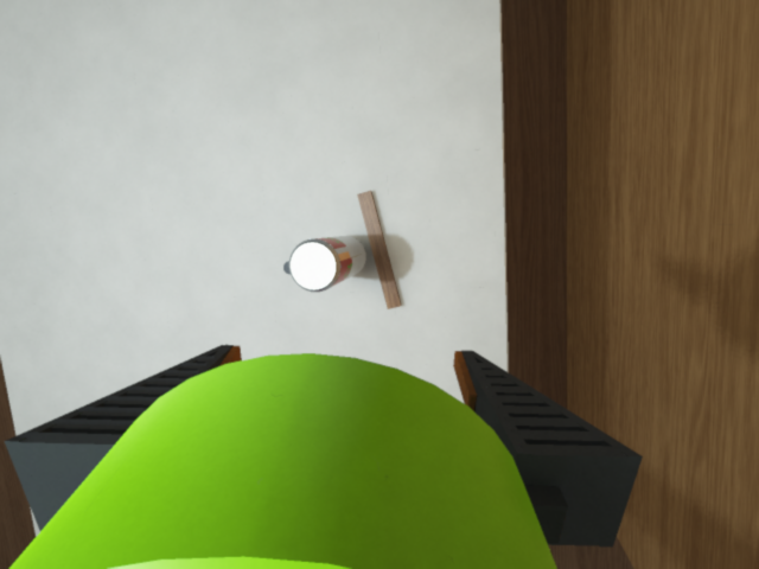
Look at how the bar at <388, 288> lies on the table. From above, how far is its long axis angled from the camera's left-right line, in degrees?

75 deg

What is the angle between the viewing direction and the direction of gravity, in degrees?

13 deg

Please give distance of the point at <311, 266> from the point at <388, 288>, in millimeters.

143 mm

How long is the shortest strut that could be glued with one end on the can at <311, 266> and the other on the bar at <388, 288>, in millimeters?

10 mm

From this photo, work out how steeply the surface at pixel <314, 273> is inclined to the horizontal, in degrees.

0 deg

